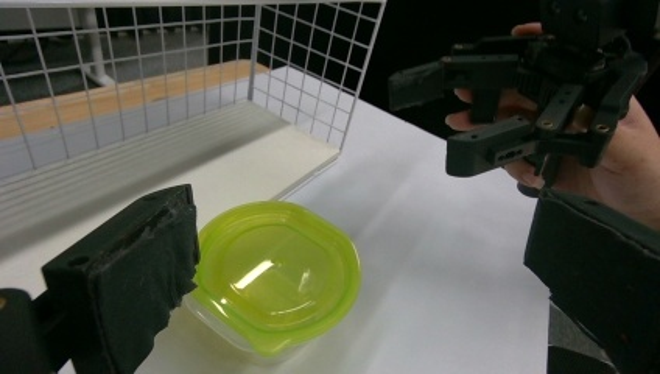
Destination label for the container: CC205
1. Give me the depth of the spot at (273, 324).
It's 177 millimeters away.
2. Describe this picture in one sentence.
A clear container with a yellow-green lid sits on a white table between dark gripper jaws, with a white wire rack behind it and a hand by another dark gripper at the upper right.
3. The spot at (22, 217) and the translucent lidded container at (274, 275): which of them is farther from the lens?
I'd go with the spot at (22, 217).
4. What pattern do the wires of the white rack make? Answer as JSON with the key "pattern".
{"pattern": "grid"}
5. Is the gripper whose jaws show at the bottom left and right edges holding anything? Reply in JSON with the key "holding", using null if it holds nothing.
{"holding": null}
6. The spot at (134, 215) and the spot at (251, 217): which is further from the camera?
The spot at (251, 217) is more distant.
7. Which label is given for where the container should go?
The container should go to CC205.
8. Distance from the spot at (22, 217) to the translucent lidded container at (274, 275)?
Around 192 millimeters, point to point.
